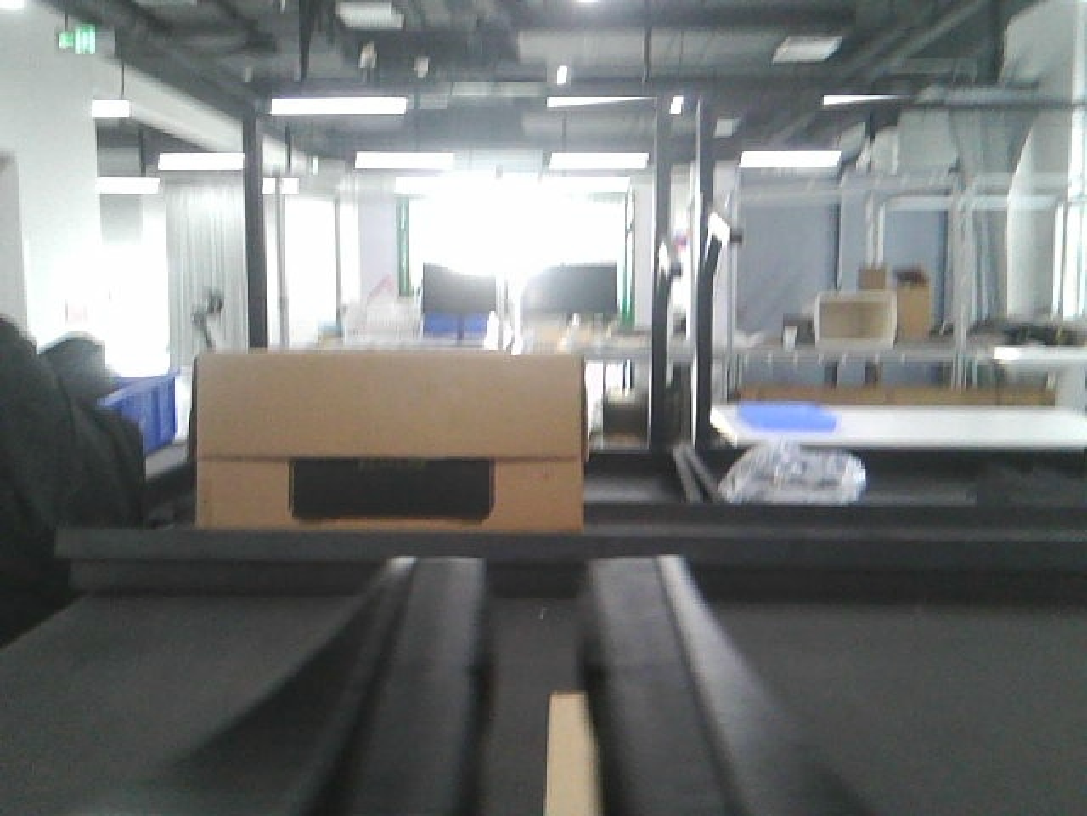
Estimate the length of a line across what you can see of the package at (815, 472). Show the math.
Real size ≈ 27.5 cm
Opposite edges: (727, 472), (865, 472)
Size in the image = 865 - 727 = 138 px
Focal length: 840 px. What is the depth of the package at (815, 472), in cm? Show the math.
Depth = focal length · real size / size in the image = 840 · 27.5 / 138 = 167.4 cm
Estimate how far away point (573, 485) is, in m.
1.04
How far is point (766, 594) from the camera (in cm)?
100.9
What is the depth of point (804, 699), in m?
0.77
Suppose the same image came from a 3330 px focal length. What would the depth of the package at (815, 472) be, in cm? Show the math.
Depth = focal length · real size / size in the image = 3330 · 27.5 / 138 = 663.6 cm
